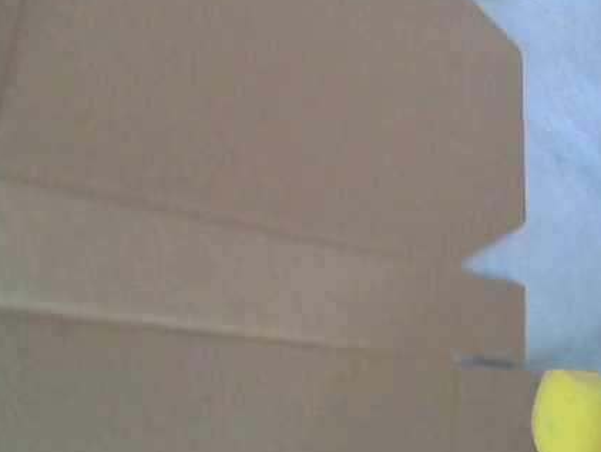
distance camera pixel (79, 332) Roughly 0.173 m from the viewpoint.
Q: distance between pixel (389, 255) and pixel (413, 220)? approx 0.021 m
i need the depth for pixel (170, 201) Close to 0.192 m.
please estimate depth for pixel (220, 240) I'd say 0.200 m.
